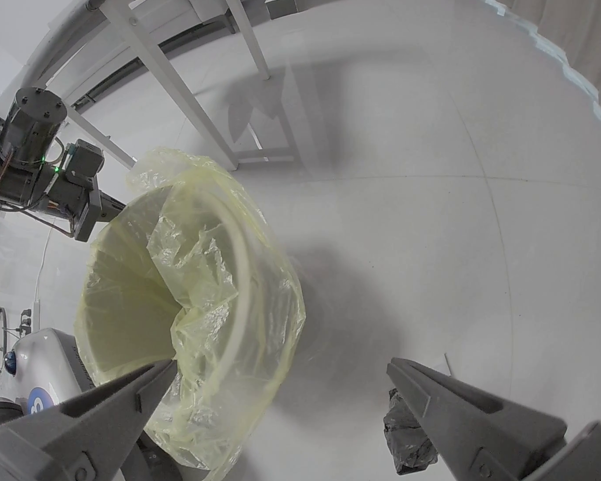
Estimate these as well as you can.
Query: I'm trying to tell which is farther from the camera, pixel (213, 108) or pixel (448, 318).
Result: pixel (213, 108)
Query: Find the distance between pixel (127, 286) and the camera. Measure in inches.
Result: 8.7 inches
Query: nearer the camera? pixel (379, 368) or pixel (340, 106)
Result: pixel (379, 368)
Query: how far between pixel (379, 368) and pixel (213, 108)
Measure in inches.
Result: 32.1 inches
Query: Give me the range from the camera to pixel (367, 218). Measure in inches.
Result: 16.3 inches
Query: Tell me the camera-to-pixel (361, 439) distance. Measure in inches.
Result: 11.2 inches
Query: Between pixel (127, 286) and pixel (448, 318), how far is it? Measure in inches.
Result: 18.3 inches
